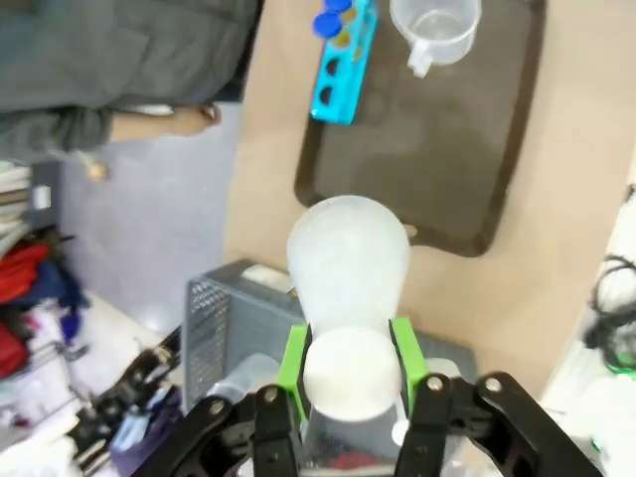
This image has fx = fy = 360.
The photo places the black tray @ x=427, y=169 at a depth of 46.6 cm.
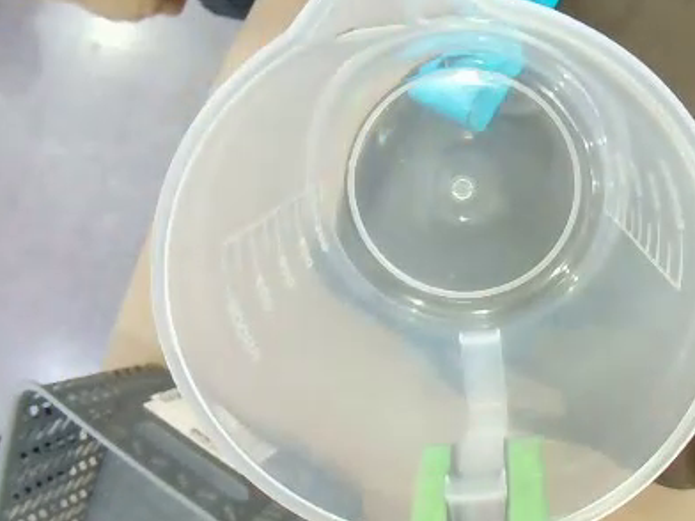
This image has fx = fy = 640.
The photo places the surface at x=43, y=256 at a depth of 165.7 cm.
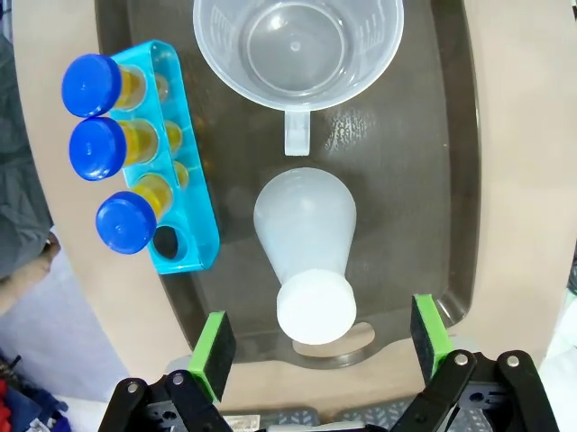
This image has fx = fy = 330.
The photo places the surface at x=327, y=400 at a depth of 37.8 cm.
